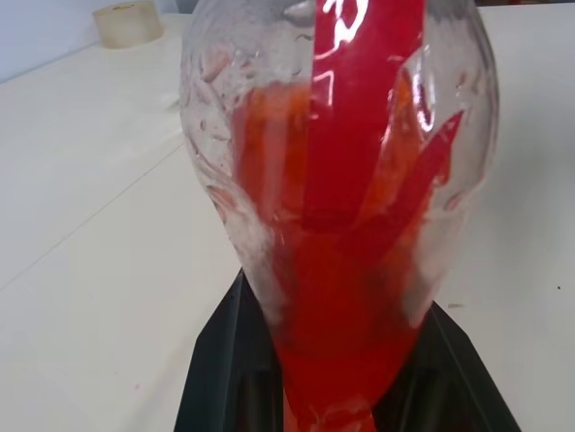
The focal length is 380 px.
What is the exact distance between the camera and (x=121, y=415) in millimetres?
155

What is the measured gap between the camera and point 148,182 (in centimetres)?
29.0

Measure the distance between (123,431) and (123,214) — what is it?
0.494 ft

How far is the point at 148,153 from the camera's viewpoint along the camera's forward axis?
1.067 feet

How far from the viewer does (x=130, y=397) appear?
16.0 cm

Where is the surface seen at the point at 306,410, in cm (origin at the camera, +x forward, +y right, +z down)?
(6.5, 0.3, 3.3)

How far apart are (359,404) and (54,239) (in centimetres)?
24.9

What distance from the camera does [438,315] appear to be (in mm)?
71

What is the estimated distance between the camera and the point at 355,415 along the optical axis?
65 mm

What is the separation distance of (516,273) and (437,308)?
139mm

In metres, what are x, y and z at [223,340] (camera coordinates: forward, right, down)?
(0.064, -0.011, 0.021)

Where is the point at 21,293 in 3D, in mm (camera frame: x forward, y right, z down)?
(215, -153, 45)

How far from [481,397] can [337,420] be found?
0.077 ft

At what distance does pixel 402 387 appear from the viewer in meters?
0.066

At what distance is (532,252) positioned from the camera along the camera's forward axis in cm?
19.3

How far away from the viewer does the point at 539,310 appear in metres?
0.169
